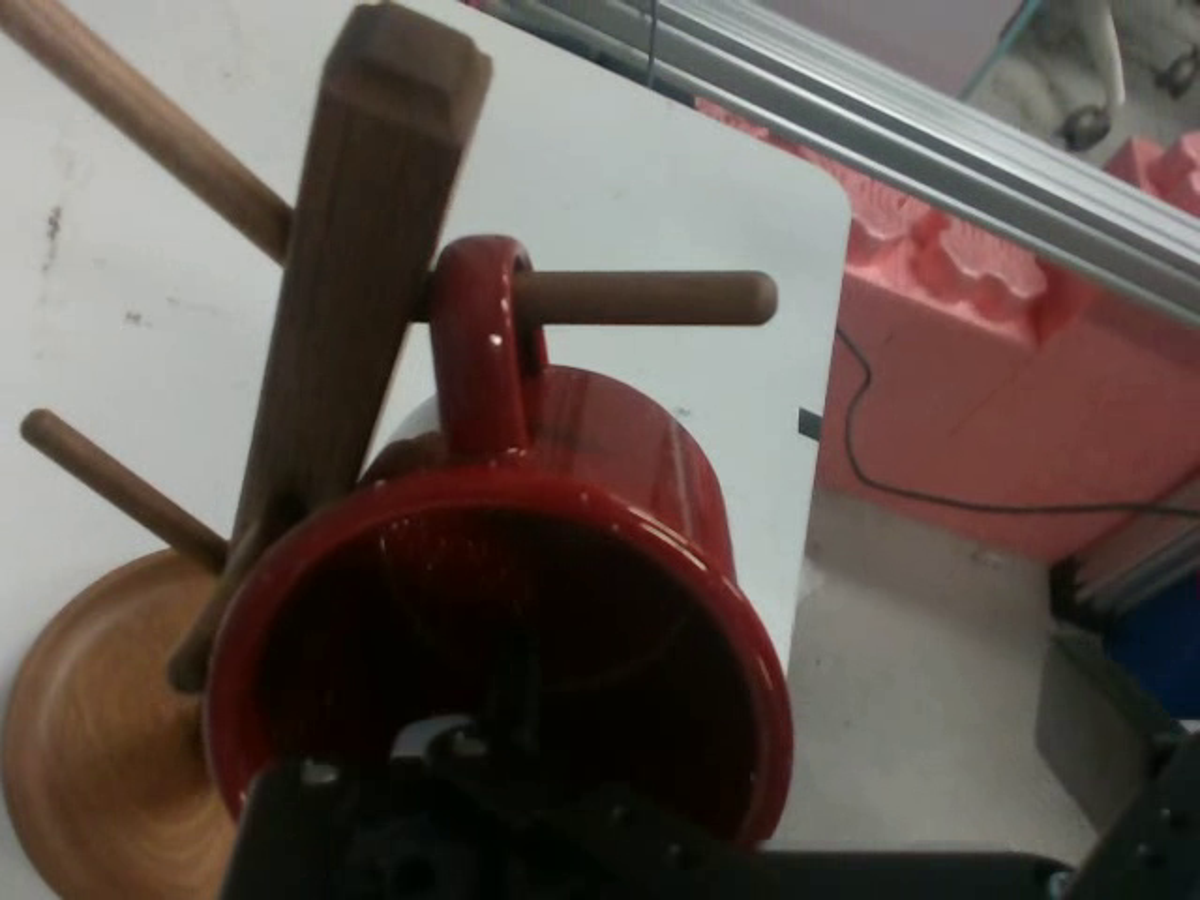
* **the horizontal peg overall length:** 4.4 centimetres
